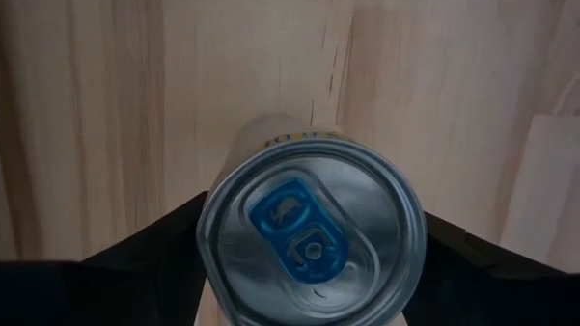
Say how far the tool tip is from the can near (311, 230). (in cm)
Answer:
3.4 cm
